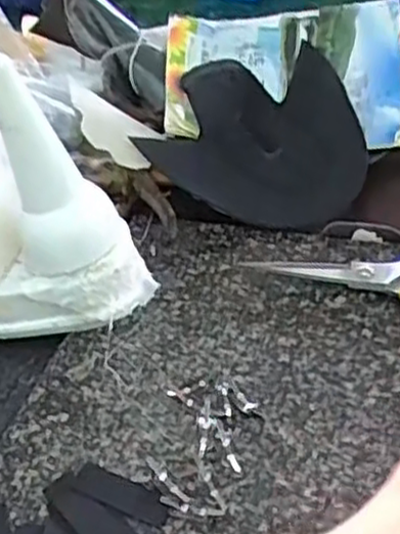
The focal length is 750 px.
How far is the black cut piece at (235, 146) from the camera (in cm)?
61.6
